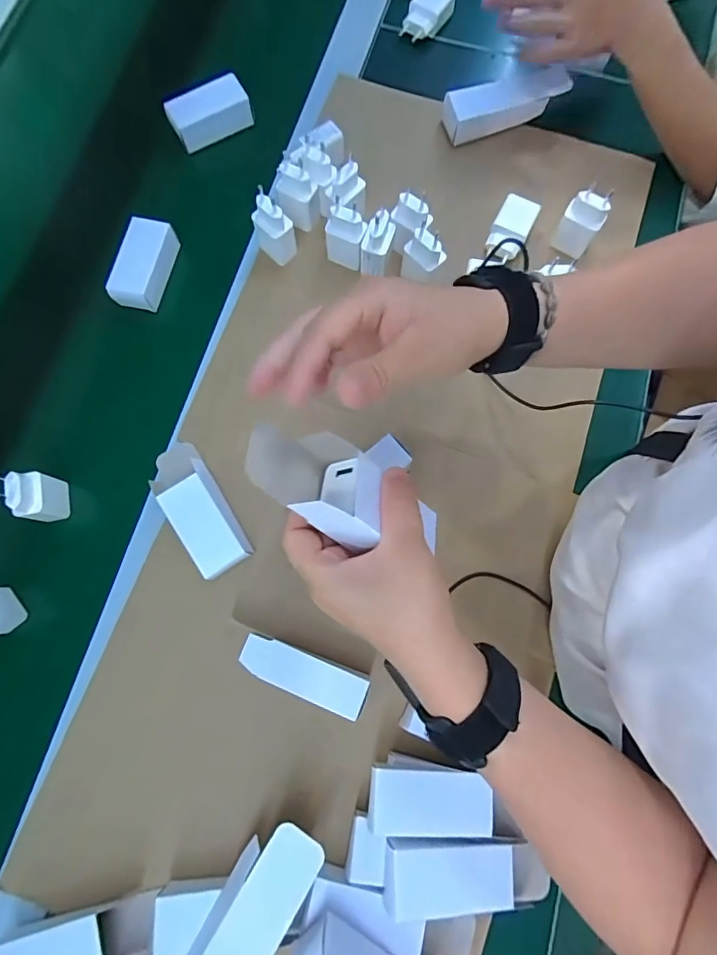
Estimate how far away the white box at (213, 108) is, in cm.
56.2
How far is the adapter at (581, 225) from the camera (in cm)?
49.6
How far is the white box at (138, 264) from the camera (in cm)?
51.8
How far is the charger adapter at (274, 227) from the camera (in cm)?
49.5
